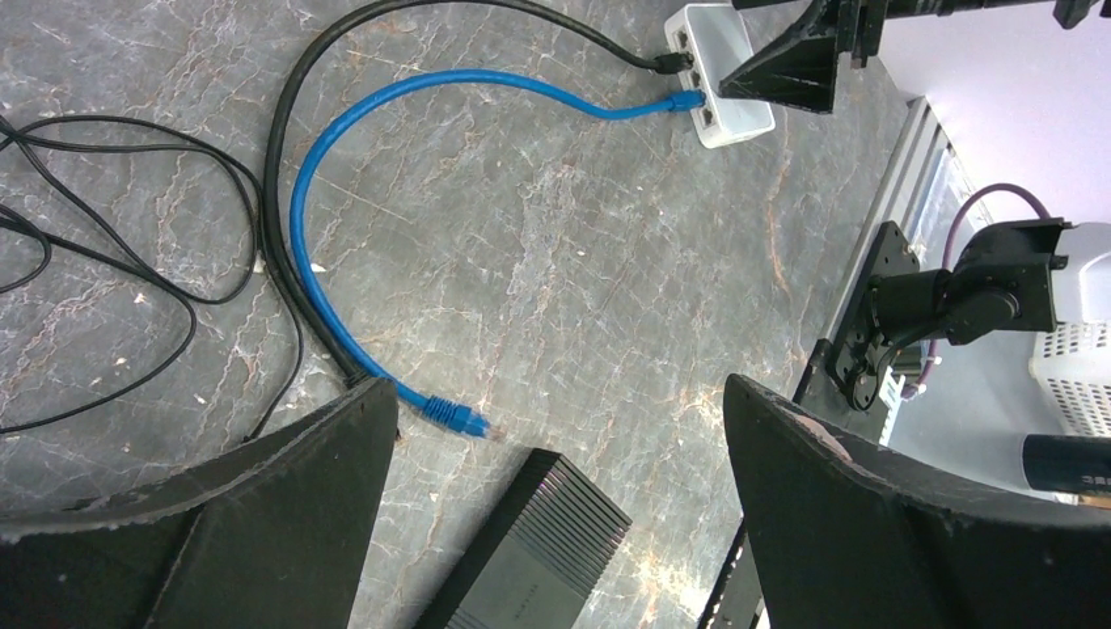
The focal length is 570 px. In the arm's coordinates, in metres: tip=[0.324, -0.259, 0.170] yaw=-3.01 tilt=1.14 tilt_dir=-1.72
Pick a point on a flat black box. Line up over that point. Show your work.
Flat black box: at (537, 543)
Going straight down, the gripper lands at: (394, 401)
Offset right in the picture ≈ 0.071 m
Offset up in the picture ≈ -0.072 m
Picture right, in the arm's axes = (cos(yaw), sin(yaw)) = (cos(-3.01), sin(-3.01)) = (-0.991, -0.131)
Picture up, in the arm's axes = (-sin(yaw), cos(yaw)) = (0.131, -0.991)
Move = offset right × picture right + offset up × picture up = 0.071 × (-0.991, -0.131) + (-0.072) × (0.131, -0.991) = (-0.080, 0.062) m
Goal = tip + move = (0.324, -0.259) + (-0.080, 0.062) = (0.244, -0.197) m
Length of the move = √((-0.080)² + 0.062²) = 0.101 m
Lined up already (within 0.02 m)? 0.101 ≥ 0.02, so no
